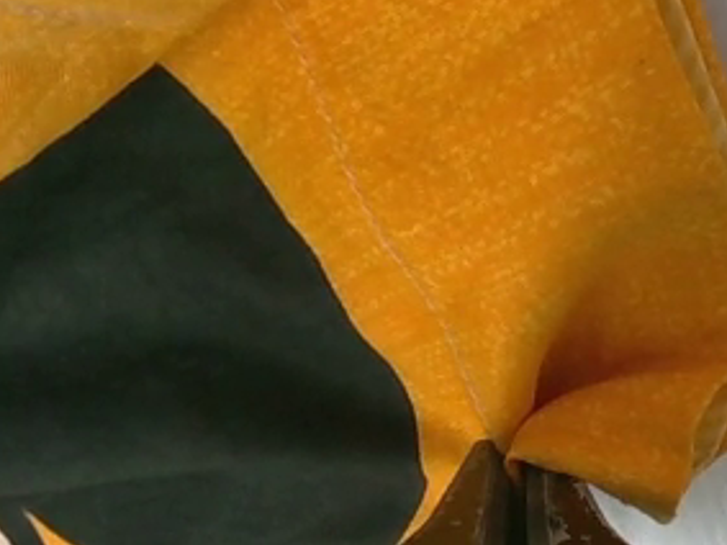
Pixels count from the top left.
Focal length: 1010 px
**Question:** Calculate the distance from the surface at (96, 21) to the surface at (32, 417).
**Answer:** It comes to 3.5 in.

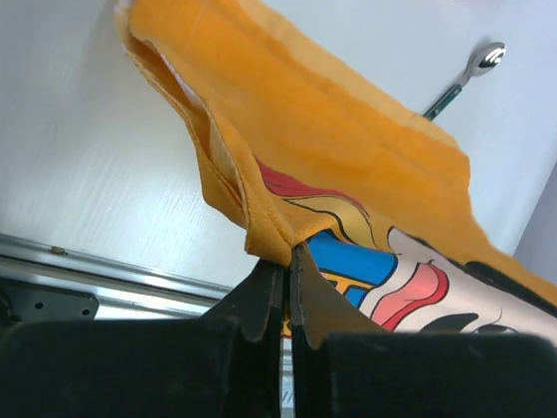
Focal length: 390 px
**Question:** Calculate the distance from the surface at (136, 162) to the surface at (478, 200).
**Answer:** It comes to 23.2 in.

